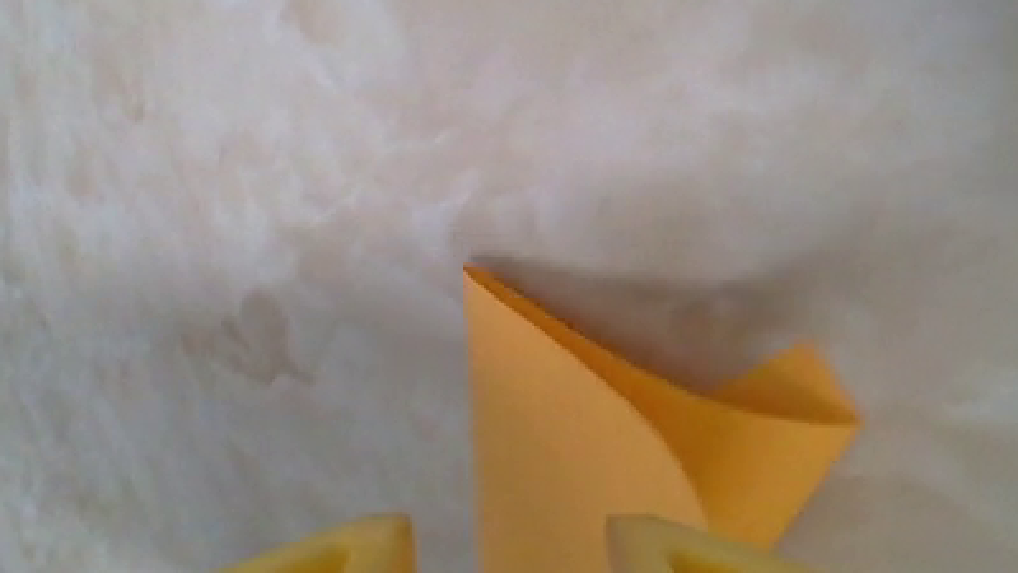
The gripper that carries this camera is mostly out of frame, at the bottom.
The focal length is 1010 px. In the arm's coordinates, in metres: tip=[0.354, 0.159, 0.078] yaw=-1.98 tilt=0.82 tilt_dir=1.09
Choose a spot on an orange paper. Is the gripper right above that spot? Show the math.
Orange paper: pixel (586, 436)
Where the gripper would land: (874, 309)
Offset right in the image ≈ -0.045 m
Offset up in the image ≈ -0.042 m
Image right, in the arm's axes = (cos(yaw), sin(yaw)) = (cos(-1.98), sin(-1.98)) = (-0.398, -0.917)
Image up, in the arm's axes = (-sin(yaw), cos(yaw)) = (0.917, -0.398)
Move = offset right × image right + offset up × image up = -0.045 × (-0.398, -0.917) + (-0.042) × (0.917, -0.398) = (-0.021, 0.058) m
Goal = tip + move = (0.354, 0.159) + (-0.021, 0.058) = (0.333, 0.217) m
Length of the move = √((-0.021)² + 0.058²) = 0.062 m
Lined up (within 0.02 m)? 0.062 ≥ 0.02, so no
